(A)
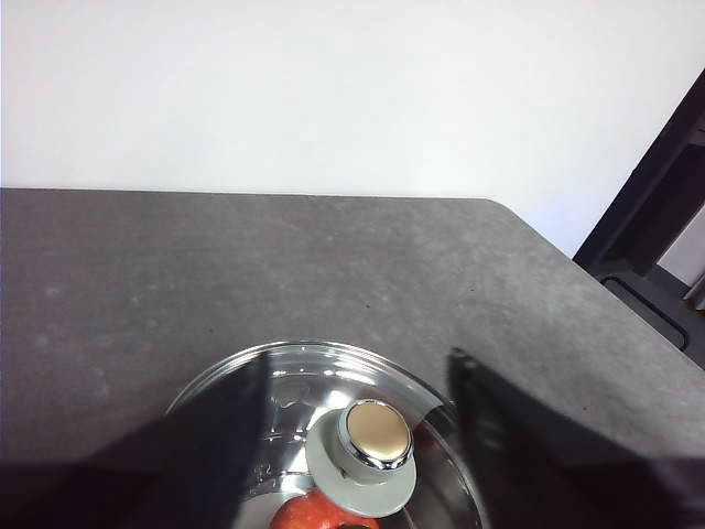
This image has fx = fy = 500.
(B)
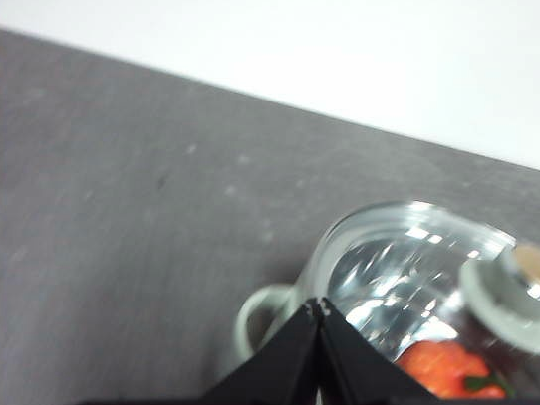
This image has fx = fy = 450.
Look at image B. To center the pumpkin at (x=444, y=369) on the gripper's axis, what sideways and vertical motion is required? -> 8.3 cm to the right / 12.3 cm down
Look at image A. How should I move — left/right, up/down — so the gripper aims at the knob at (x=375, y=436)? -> 0.8 cm to the right / 11.5 cm down
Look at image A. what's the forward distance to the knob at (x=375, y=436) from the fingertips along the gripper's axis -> 11.3 cm
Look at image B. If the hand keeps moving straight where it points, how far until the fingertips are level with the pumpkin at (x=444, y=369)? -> 12.9 cm
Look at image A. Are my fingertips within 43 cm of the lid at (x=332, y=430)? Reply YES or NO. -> YES
